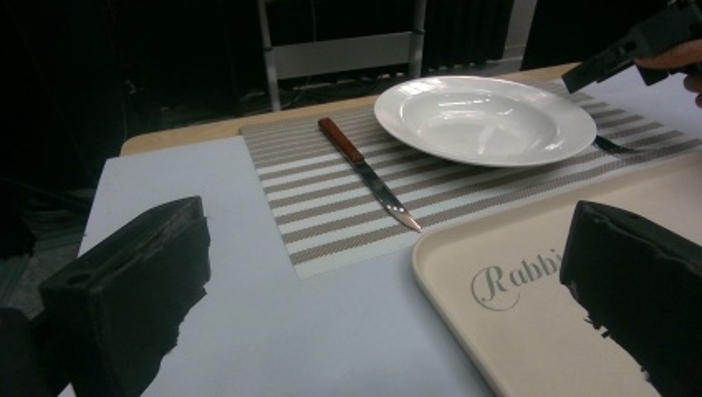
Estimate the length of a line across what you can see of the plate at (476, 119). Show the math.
Real span ≈ 20.6 cm
Edges: (374, 110), (595, 132)
Span in pixels = √((595 - 374)² + (132 - 110)²) = 222 px
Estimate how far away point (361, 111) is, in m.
0.46
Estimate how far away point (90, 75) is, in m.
1.13
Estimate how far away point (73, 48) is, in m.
1.08
